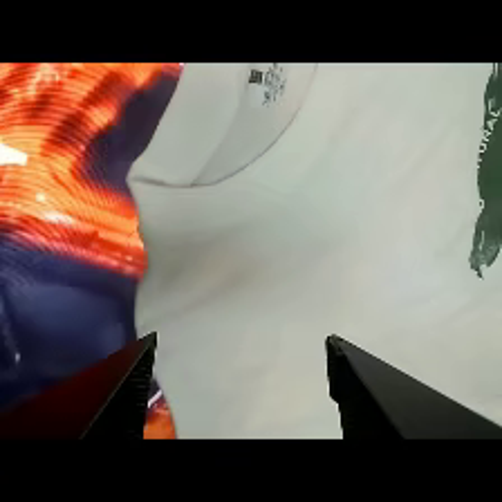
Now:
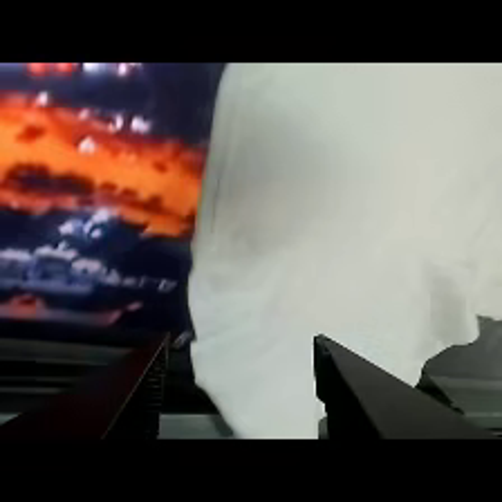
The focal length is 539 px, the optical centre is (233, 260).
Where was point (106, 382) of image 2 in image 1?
on the gripper
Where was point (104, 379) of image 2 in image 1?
on the gripper
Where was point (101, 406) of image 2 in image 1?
on the gripper
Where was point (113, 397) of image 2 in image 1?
on the gripper
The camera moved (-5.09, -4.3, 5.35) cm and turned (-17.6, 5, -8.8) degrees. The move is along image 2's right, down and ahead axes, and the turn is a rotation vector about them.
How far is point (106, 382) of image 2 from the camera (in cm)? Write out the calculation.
Match in image 1: it moves with the camera, so can't triangulate
Estimated depth: about 12.1 cm
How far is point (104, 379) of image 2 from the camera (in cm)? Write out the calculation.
Match in image 1: it moves with the camera, so can't triangulate
Estimated depth: about 12.3 cm
